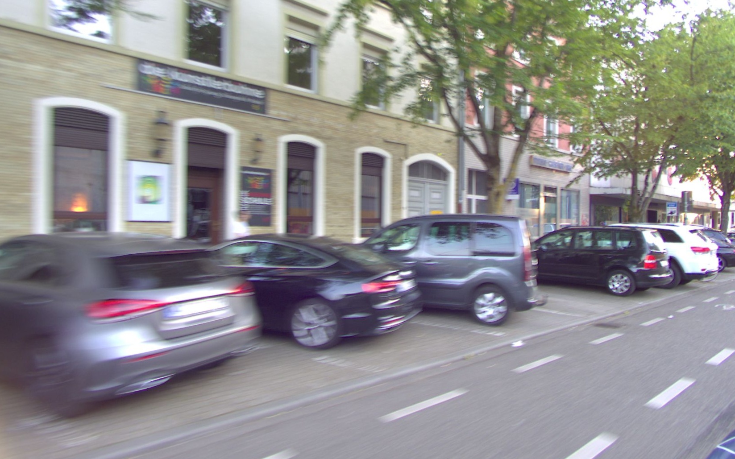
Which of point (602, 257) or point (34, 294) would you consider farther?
point (602, 257)

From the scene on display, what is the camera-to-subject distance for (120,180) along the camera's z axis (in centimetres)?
907

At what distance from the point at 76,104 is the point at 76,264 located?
623cm

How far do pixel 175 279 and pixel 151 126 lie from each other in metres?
6.70

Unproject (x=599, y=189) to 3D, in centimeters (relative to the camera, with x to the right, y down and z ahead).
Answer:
(1194, -199, 2256)

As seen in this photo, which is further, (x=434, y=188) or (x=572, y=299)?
(x=434, y=188)

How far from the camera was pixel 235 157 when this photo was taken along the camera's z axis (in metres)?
10.6

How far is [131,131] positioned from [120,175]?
911 millimetres

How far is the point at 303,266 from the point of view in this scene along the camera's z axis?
5.82m

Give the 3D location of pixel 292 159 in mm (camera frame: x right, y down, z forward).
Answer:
(-1976, -1774, 11732)

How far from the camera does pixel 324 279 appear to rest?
563 cm

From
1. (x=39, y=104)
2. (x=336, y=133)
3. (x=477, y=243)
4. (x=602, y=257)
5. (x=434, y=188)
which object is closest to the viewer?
(x=477, y=243)

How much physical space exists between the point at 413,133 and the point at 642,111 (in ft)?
22.1

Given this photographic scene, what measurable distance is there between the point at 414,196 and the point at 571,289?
569 cm

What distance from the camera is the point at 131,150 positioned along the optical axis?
9.17 meters

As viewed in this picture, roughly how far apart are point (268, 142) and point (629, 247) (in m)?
9.17

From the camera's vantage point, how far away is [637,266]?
10.4 metres

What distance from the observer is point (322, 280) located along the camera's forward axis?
18.4 feet

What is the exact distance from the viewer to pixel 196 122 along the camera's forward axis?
10006 millimetres

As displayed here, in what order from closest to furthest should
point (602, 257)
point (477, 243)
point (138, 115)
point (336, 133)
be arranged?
point (477, 243) → point (138, 115) → point (602, 257) → point (336, 133)

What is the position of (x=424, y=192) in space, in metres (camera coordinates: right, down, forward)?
(1.95, -1.21, 14.98)

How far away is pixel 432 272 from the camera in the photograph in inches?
296

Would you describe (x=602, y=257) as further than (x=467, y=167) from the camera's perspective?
No
